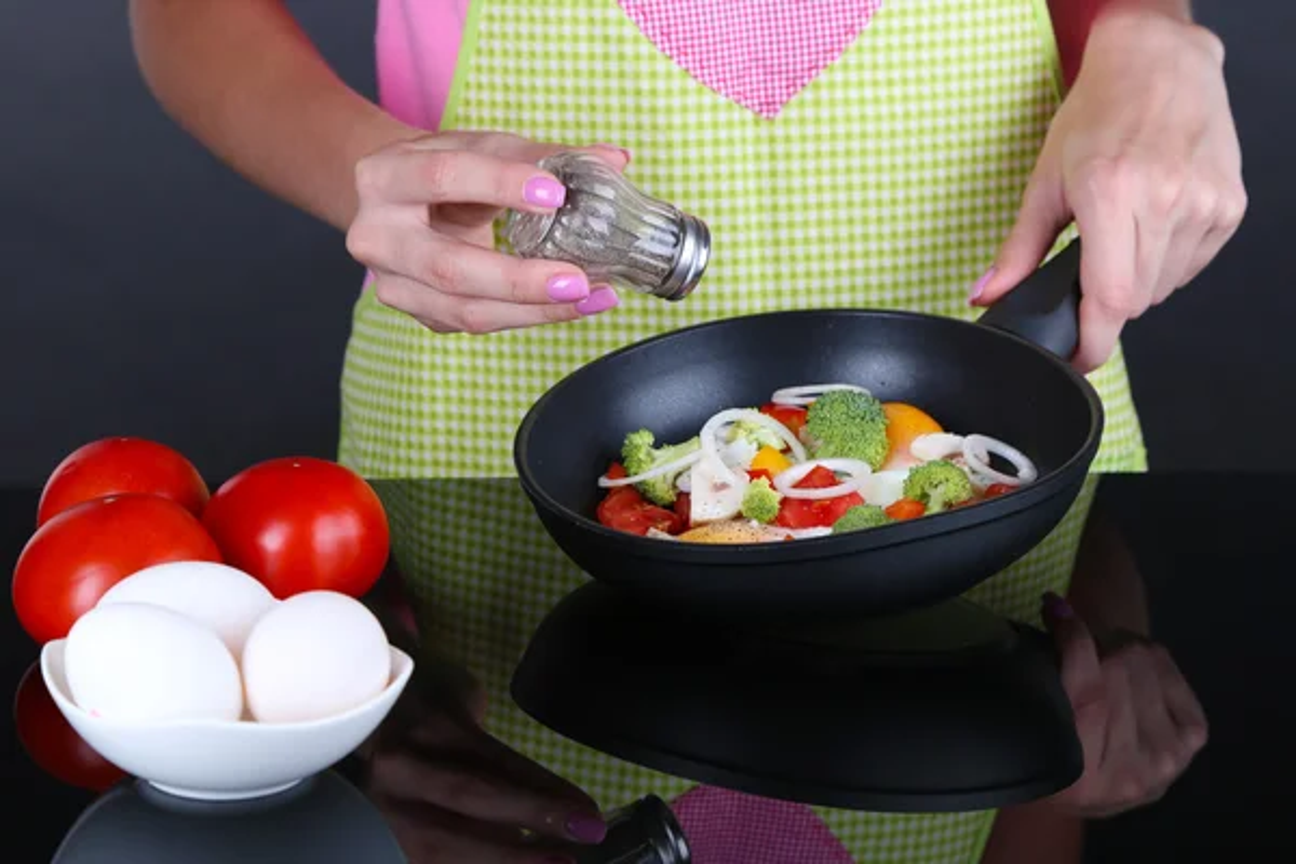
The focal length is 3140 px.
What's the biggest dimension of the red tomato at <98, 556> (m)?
I'd say 0.067 meters.

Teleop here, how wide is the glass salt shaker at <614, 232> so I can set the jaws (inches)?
Around 1.6 inches, I'd say.

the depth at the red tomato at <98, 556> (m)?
It's 1.079 meters away.

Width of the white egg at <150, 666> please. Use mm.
I'd put it at 36 millimeters.

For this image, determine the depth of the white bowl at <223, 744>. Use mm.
It's 977 millimeters away.

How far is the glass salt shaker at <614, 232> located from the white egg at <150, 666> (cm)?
They're about 32.1 centimeters apart.

